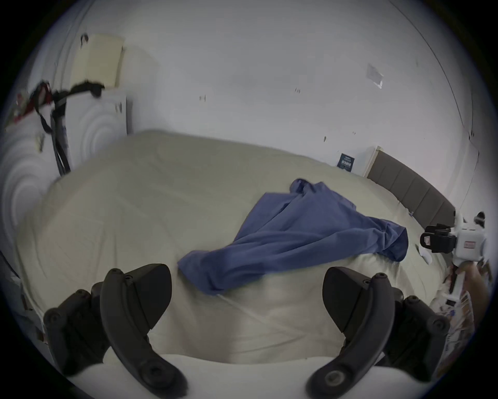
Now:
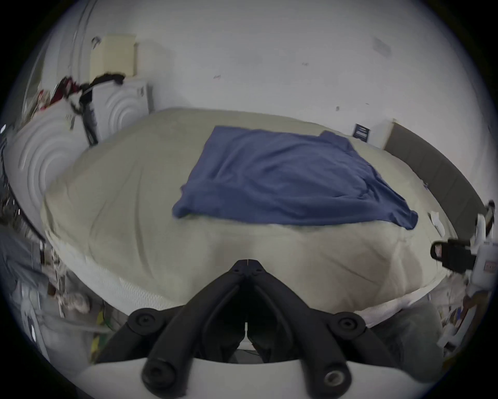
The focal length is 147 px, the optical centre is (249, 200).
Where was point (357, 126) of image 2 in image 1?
[342, 156]
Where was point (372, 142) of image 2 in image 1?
[356, 171]
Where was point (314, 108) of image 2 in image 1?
[301, 138]
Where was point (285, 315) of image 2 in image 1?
on the gripper
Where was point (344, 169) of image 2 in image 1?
[344, 228]
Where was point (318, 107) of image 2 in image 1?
[305, 137]
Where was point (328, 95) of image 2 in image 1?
[316, 125]
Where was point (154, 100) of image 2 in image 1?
[133, 118]
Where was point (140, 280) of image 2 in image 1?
out of view
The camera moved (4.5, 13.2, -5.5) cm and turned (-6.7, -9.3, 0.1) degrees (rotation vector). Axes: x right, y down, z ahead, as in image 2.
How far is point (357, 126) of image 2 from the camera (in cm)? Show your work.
In image 1: (342, 156)
Lens distortion: too large to triangulate
Depth by eye ≈ 96.1 cm
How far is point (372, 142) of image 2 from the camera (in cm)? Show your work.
In image 1: (356, 171)
Lens distortion: too large to triangulate
Depth by eye ≈ 101.6 cm
